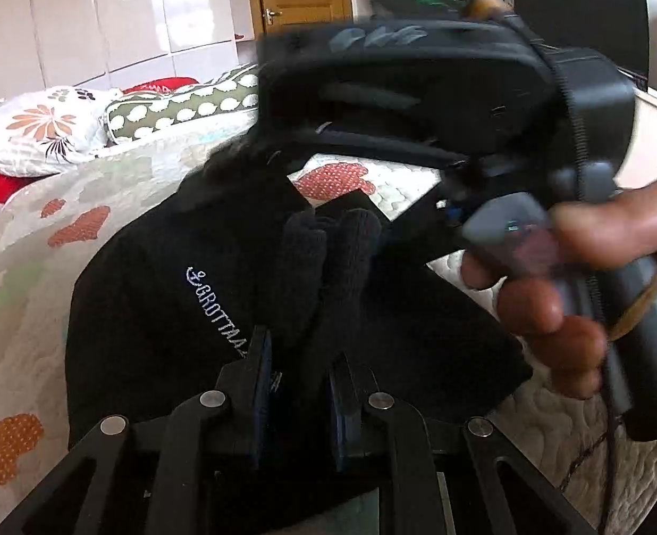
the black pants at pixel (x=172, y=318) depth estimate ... 14.5 centimetres
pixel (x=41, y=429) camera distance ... 11.8 centimetres
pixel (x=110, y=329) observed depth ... 14.0 centimetres
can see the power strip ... no
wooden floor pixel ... not in this picture
